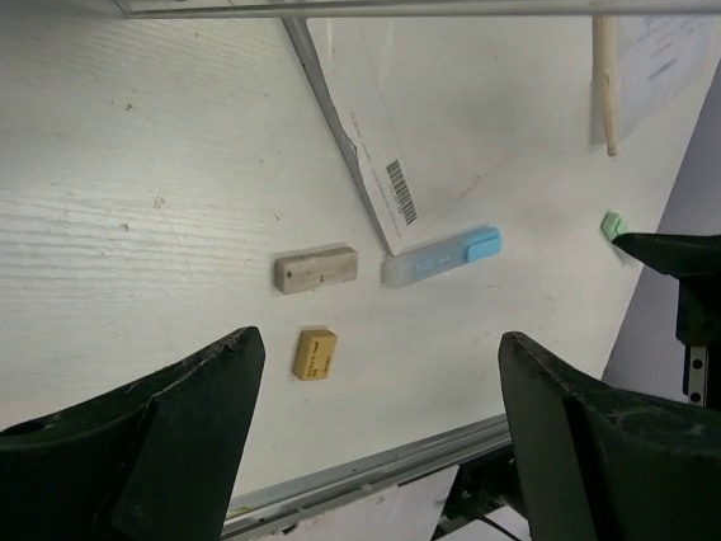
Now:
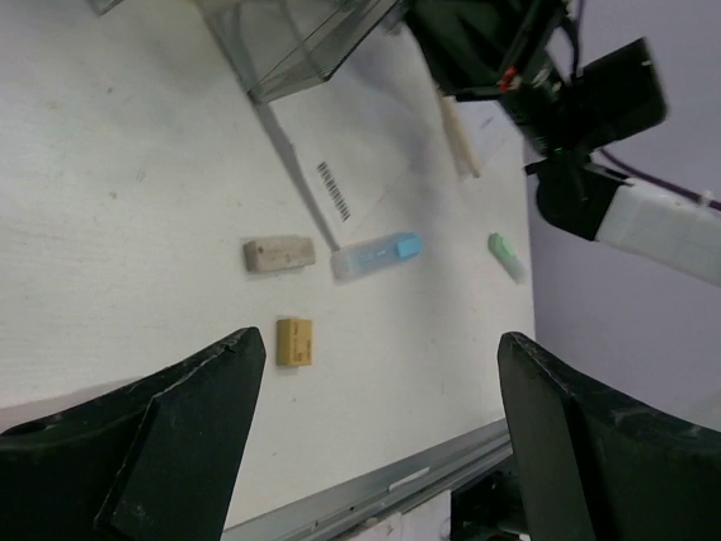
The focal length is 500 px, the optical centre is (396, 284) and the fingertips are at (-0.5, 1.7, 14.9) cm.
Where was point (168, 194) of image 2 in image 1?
[190, 219]
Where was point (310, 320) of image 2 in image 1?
[335, 336]
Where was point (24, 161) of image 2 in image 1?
[26, 203]
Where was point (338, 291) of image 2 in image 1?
[381, 298]
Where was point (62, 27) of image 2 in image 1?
[76, 39]
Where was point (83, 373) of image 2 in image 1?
[87, 394]
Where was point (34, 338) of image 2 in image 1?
[36, 371]
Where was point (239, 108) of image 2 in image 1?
[296, 105]
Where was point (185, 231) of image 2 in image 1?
[207, 255]
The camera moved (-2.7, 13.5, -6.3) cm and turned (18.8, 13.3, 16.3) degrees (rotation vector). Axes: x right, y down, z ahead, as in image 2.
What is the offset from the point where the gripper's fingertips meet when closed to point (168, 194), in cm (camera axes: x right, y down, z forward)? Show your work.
Same point in image 1: (190, 219)
Lens distortion: small
Without the rotation = (190, 219) rotated by (-18.8, -13.3, -16.3) degrees = (40, 477)
Disparity in y = 477 - 194 = 283 px
Pixels from centre = 477 - 284 = 193 px
Depth = (focal length · move down - pixels from centre · move ahead) / disparity = (500 · 13.5 - 193 · (-6.3)) / 283 = (6750 - (-1215.9)) / 283 = 7965.9 / 283 = 28.1 cm
Right of the camera = (x - centre x) · depth / focal length = (168 - 396) · 28.1 / 500 = -12.8 cm
Down from the camera = (y - centre y) · depth / focal length = (194 - 284) · 28.1 / 500 = -5.1 cm
Offset = (right, down, depth) - fingertips = (-12.8, -5.1, 28.1) - (-0.5, 1.7, 14.9) = (-12.3, -6.8, 13.2) cm
Is that point where the fingertips would close? no
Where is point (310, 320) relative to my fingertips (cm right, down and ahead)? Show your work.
Same point in image 1: (335, 336)
Lens distortion: small
Without the rotation = (335, 336) rotated by (-18.8, -13.3, -16.3) degrees = (245, 558)
Disparity in y = 558 - 320 = 238 px
Pixels from centre = 558 - 284 = 274 px
Depth = (focal length · move down - pixels from centre · move ahead) / disparity = (500 · 13.5 - 274 · (-6.3)) / 238 = (6750 - (-1726.2)) / 238 = 8476.2 / 238 = 35.6 cm
Right of the camera = (x - centre x) · depth / focal length = (310 - 396) · 35.6 / 500 = -6.1 cm
Down from the camera = (y - centre y) · depth / focal length = (320 - 284) · 35.6 / 500 = 2.6 cm
Offset = (right, down, depth) - fingertips = (-6.1, 2.6, 35.6) - (-0.5, 1.7, 14.9) = (-5.6, 0.9, 20.7) cm
Is that point where the fingertips would close? no
